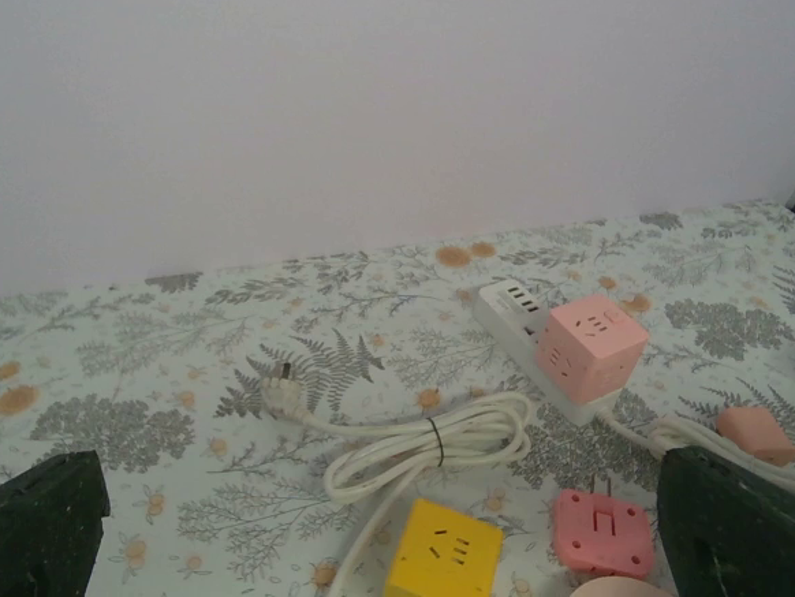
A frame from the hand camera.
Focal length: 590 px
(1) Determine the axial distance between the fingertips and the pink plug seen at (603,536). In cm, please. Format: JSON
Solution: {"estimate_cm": 22.6}
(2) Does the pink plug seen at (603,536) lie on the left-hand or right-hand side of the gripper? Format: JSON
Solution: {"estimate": "right"}
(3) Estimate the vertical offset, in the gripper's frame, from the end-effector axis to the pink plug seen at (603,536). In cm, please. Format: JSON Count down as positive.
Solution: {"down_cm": 27.5}
